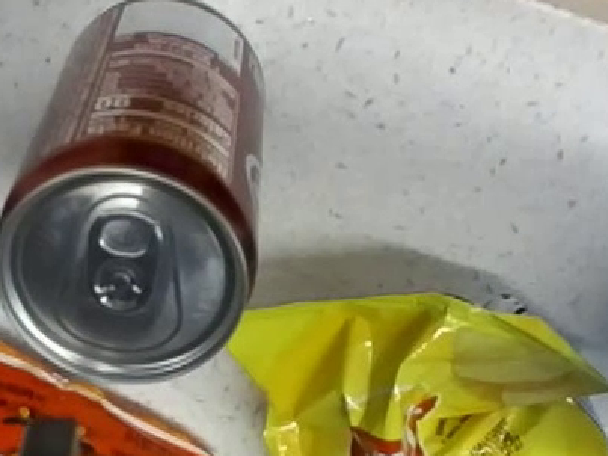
| camera depth of pixel x=233, y=375 | 37.1 centimeters |
| pixel x=361, y=26 observed depth | 31.2 centimeters |
| pixel x=272, y=379 camera distance | 33.3 centimeters |
| pixel x=224, y=325 distance from lens | 23.6 centimeters |
| depth of pixel x=498, y=133 | 32.9 centimeters |
